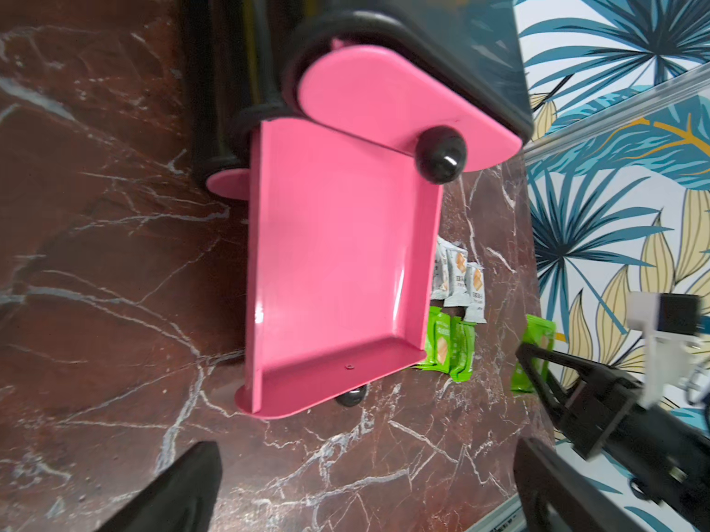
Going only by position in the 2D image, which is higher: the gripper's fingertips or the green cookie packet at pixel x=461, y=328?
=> the green cookie packet at pixel x=461, y=328
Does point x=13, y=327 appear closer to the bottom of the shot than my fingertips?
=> no
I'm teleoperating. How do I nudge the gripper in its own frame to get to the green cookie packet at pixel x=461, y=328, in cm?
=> 13.0 cm to the right, 16.3 cm down, 28.7 cm forward
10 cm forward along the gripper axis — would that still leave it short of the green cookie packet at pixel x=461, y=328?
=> yes
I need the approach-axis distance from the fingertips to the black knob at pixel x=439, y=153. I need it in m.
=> roughly 0.123 m
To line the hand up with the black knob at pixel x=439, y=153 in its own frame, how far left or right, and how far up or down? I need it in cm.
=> 4.1 cm to the right, 6.7 cm up
